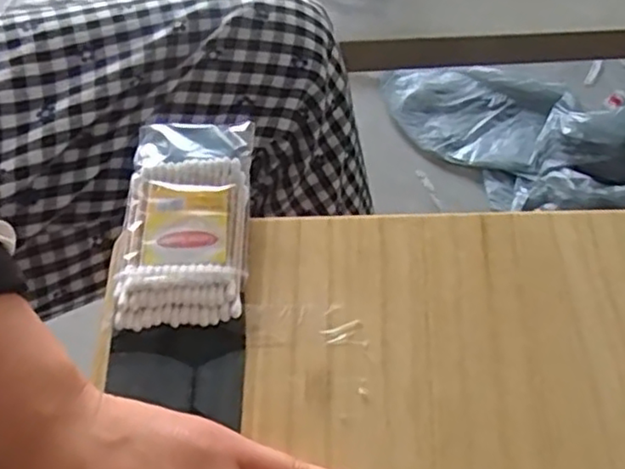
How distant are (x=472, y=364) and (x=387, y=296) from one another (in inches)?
1.98

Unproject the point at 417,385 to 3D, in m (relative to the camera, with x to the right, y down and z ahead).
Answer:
(0.047, 0.067, 0.296)

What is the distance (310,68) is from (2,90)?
0.18 meters

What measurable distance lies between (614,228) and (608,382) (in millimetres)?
86

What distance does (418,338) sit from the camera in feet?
1.01

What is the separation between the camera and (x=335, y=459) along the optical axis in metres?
0.28

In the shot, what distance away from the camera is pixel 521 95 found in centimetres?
107.2

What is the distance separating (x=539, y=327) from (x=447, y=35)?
0.914 feet

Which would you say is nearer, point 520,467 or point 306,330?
point 520,467

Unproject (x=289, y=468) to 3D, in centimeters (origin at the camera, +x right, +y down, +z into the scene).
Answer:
(-0.9, 9.3, 26.5)

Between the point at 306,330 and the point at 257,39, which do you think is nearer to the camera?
the point at 306,330

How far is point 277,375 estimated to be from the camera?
11.84 inches

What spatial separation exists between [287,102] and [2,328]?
23.7cm

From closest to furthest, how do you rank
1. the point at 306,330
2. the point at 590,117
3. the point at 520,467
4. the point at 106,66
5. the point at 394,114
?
the point at 520,467 → the point at 306,330 → the point at 106,66 → the point at 590,117 → the point at 394,114

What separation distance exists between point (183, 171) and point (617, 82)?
101.9cm

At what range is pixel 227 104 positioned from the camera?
1.389 feet

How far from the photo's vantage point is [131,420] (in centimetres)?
26.2

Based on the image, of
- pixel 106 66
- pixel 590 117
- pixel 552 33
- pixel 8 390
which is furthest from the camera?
pixel 590 117

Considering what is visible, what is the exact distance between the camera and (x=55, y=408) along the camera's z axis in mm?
249

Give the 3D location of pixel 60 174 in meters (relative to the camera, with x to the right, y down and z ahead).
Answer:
(-0.147, -0.035, 0.386)

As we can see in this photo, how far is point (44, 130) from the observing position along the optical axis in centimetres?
37.2

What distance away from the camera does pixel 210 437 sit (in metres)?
0.27
